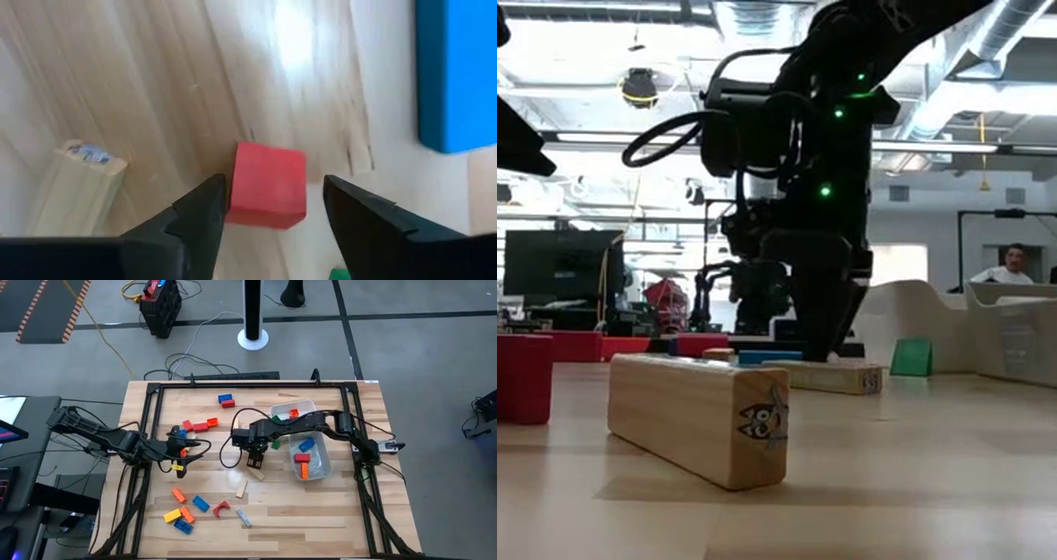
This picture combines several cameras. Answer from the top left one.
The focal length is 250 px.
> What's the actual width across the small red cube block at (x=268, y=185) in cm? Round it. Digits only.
3
